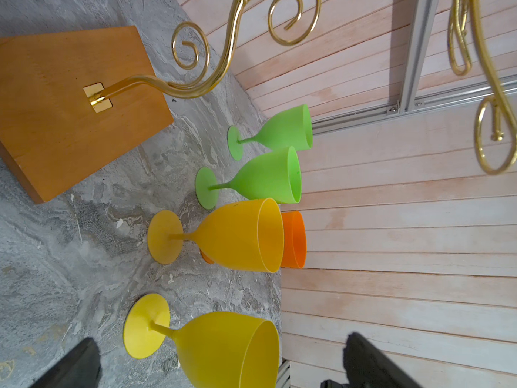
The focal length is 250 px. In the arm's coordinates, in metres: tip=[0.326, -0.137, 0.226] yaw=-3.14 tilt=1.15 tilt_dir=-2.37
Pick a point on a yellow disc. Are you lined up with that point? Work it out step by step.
Yellow disc: at (143, 339)
Spot straight below the gripper: (2, 303)
Offset right in the image ~ 0.150 m
Offset up in the image ~ -0.058 m
Image right, in the arm's axes = (cos(yaw), sin(yaw)) = (cos(-3.14), sin(-3.14)) = (-1.000, -0.002)
Image up, in the arm's axes = (-sin(yaw), cos(yaw)) = (0.002, -1.000)
Move = offset right * image right + offset up * image up = 0.150 * (-1.000, -0.002) + (-0.058) * (0.002, -1.000) = (-0.150, 0.058) m
New position = tip + move = (0.326, -0.137) + (-0.150, 0.058) = (0.176, -0.079) m
Length of the move = sqrt((-0.150)**2 + 0.058**2) = 0.161 m
Lined up (within 0.02 m)? 0.161 >= 0.02, so no
